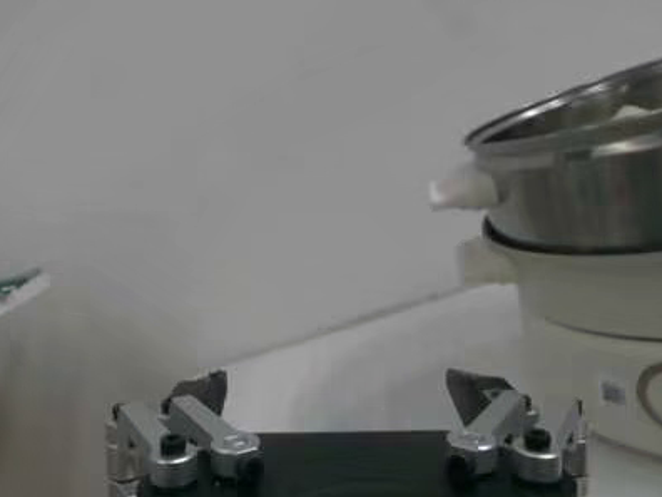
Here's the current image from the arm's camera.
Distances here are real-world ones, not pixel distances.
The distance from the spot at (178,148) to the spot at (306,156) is 0.171 m.
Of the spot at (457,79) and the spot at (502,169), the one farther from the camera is the spot at (457,79).
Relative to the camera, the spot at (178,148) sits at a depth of 0.721 m.
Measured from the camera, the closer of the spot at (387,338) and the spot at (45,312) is the spot at (387,338).
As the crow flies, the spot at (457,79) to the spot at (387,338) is 0.327 m.
